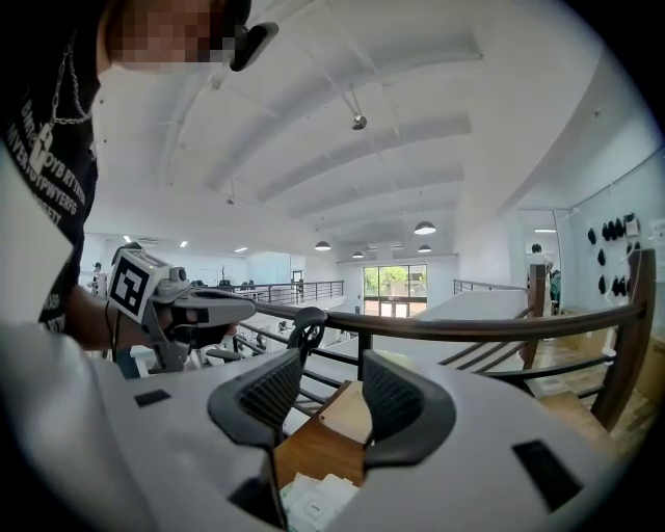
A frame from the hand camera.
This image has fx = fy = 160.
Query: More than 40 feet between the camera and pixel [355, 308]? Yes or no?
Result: no
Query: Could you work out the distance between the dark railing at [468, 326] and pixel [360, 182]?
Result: 13.6 feet
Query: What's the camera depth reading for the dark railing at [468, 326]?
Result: 1.5 feet
